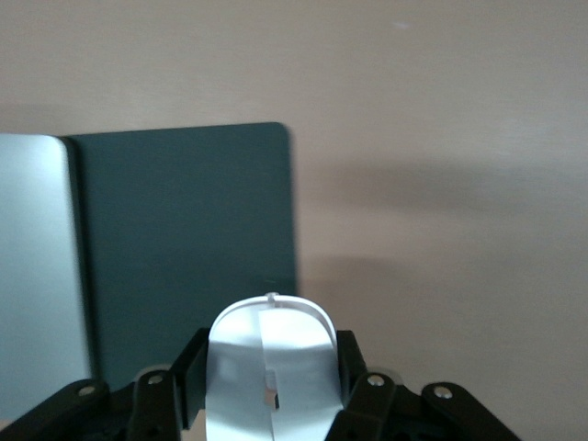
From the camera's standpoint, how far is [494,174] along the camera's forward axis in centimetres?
22.7

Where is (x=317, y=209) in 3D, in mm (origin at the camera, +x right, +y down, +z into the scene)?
(14, -10, 237)

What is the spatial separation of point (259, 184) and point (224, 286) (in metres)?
0.075

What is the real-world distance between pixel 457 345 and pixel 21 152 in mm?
321

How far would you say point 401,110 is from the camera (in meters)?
0.223

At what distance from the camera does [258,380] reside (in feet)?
0.437

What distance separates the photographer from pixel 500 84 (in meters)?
0.218

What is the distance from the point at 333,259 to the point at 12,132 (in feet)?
0.765

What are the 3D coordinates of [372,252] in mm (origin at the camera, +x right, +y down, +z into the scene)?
(51, 19, 241)

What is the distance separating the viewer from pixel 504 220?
0.761ft

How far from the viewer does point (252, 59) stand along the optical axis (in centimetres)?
22.3

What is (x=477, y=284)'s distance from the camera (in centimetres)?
24.1

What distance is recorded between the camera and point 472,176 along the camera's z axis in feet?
0.749

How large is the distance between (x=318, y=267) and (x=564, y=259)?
164mm

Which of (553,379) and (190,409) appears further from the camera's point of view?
(553,379)

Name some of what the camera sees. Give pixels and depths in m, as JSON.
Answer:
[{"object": "mouse", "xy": [271, 363], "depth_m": 0.132}]

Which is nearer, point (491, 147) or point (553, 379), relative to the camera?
point (491, 147)

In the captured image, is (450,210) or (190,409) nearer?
(190,409)
